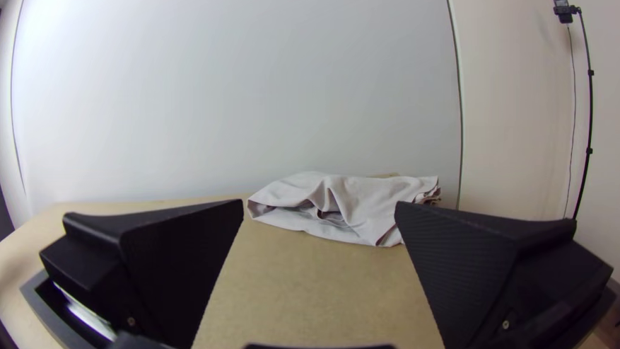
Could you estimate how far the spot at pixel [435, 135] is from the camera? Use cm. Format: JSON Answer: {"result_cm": 62.6}
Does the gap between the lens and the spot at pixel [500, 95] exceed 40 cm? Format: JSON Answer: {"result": true}
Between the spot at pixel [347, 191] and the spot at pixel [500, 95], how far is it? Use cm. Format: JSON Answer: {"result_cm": 63.6}
